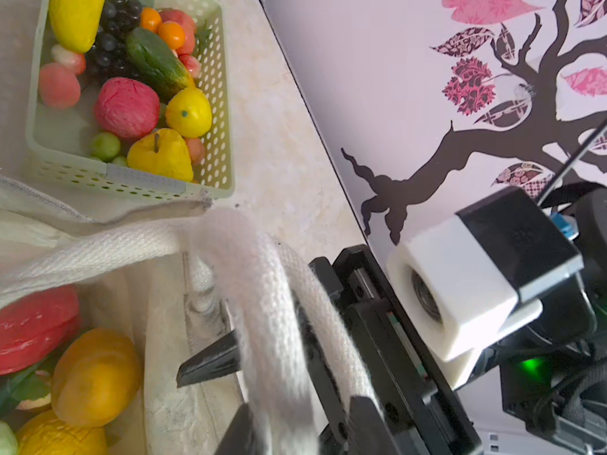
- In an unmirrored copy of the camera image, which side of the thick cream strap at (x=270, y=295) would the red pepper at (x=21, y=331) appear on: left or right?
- left
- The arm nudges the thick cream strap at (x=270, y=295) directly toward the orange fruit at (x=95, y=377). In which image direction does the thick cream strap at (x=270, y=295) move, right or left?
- left
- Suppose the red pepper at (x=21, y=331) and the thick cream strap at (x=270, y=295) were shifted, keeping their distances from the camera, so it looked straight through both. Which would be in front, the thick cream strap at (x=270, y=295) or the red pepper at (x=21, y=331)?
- the thick cream strap
